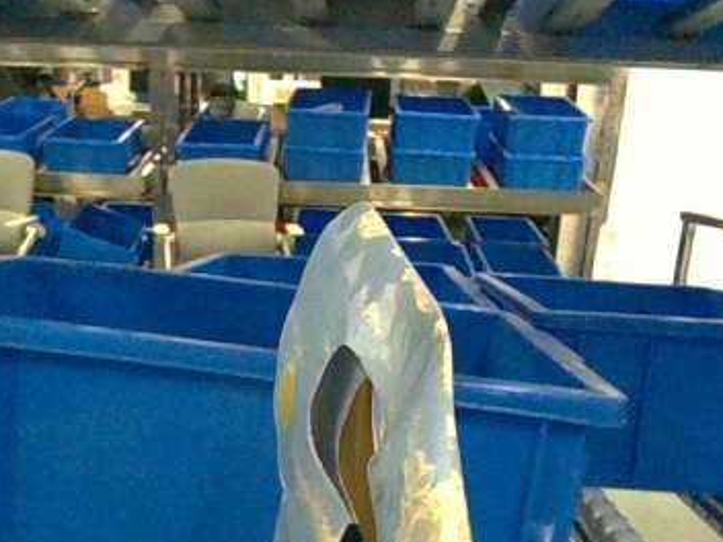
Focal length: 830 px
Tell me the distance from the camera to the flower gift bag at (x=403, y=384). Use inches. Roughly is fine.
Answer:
Approximately 4 inches
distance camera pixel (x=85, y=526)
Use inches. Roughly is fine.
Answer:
Approximately 17 inches
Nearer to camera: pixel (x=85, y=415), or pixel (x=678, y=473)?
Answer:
Pixel (x=85, y=415)
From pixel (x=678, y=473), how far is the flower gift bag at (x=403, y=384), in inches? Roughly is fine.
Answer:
Approximately 31 inches
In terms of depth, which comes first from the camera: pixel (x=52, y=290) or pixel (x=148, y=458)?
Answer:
Pixel (x=148, y=458)
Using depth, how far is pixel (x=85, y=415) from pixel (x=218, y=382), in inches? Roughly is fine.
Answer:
Approximately 3 inches
